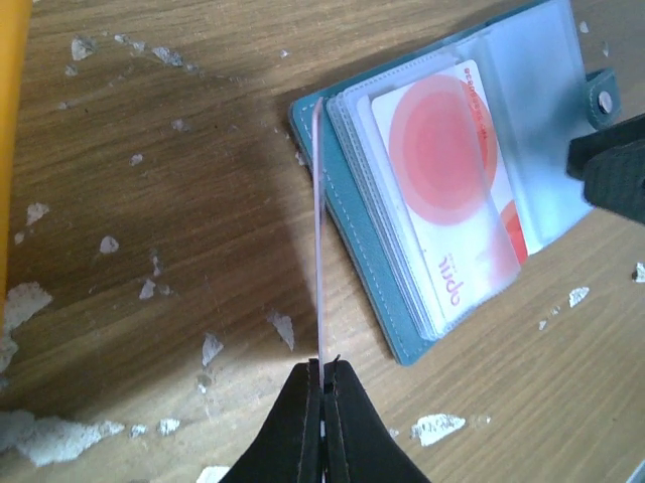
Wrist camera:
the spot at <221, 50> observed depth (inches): 5
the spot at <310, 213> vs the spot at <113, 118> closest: spot at <113, 118>
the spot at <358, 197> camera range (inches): 5
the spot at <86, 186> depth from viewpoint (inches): 4
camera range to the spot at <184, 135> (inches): 4
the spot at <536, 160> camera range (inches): 7
